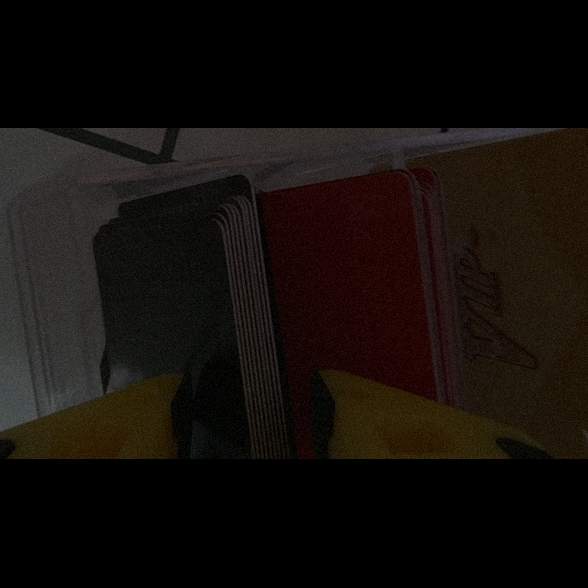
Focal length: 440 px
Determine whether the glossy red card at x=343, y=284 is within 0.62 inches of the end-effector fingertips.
no
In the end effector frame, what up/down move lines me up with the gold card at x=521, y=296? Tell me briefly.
Just 0.7 inches up.
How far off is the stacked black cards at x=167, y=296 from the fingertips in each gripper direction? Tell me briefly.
Should be 0.8 inches to the left, 0.6 inches up and 0.6 inches forward.
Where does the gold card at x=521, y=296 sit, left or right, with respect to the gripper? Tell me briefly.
Right.
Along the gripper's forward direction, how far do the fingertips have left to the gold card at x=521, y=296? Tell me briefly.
Roughly 0.4 inches.
